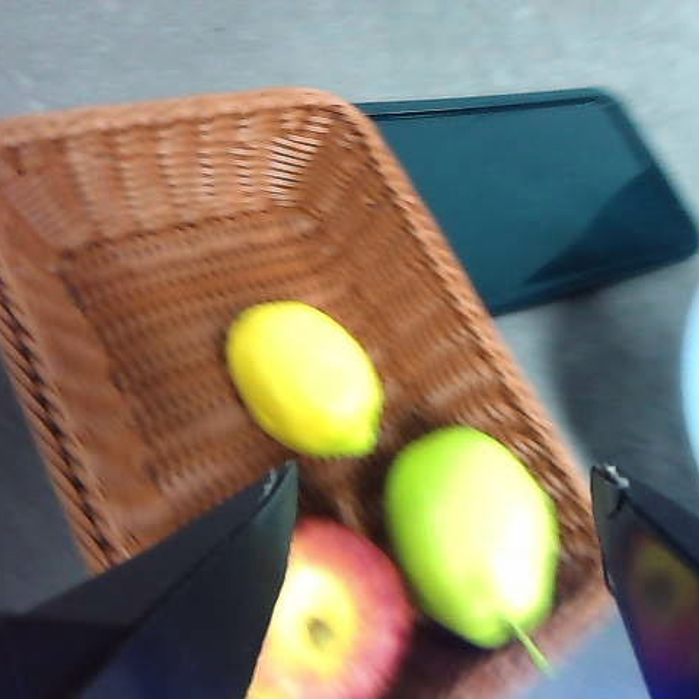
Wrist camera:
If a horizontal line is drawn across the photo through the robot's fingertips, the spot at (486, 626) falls below it.
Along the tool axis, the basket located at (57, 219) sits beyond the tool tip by 7.7 inches.
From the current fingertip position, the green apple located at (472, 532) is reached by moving 0.4 inches to the right, 3.4 inches down and 4.1 inches forward.
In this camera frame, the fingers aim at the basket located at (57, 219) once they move up.
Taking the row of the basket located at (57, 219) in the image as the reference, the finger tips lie below it.
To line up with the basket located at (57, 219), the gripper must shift left.
